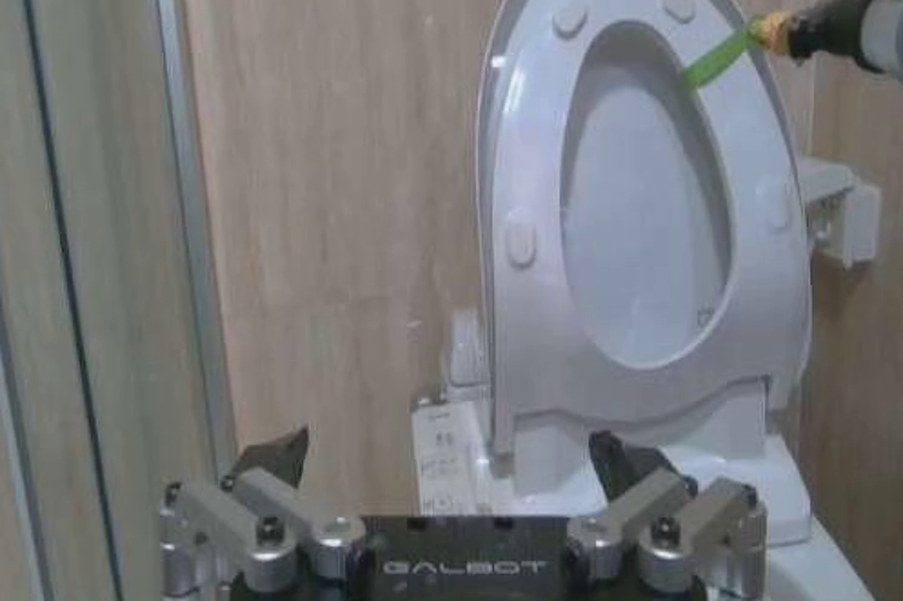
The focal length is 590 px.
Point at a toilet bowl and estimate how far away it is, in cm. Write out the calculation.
Pixel: (645, 246)
Endpoints: (445, 380), (808, 291)
Span in pixels = sqrt((808 - 445)^2 + (380 - 291)^2) = 374 px
True span: about 47.2 cm
Distance = focal length * true span / span in pixels = 590 * 47.2 / 374 = 74.5 cm
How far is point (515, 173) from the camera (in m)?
0.681
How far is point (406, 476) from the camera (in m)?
1.067
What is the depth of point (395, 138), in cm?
100.1
